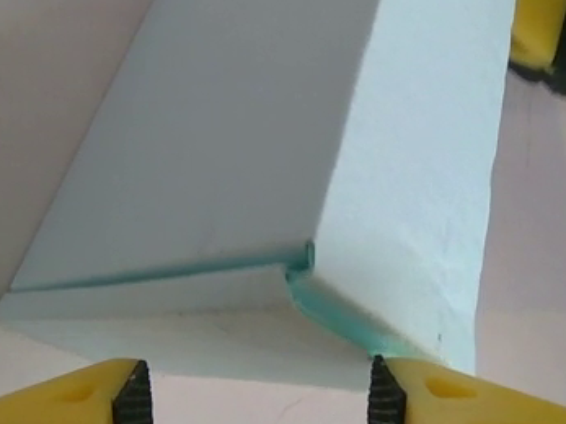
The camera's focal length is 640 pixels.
The estimated depth of pixel x=317, y=191 from the camera is 9.3 cm.
Pixel x=137, y=2 appears at a camera distance of 19.3 cm.
The estimated depth of pixel x=23, y=354 from the camera is 15.6 cm.
In this image, the depth of pixel x=317, y=144 is roughly 9.9 cm.
Measured from the camera, pixel x=511, y=258 is 34.0 cm away.
Between pixel x=221, y=121 and pixel x=88, y=183, the one that lies farther from the camera is pixel x=88, y=183.
Measured in 3D, the distance from pixel x=317, y=144 to pixel x=23, y=354 is 10.0 cm.
distance from pixel x=137, y=2 to pixel x=221, y=121 is roughly 9.0 cm
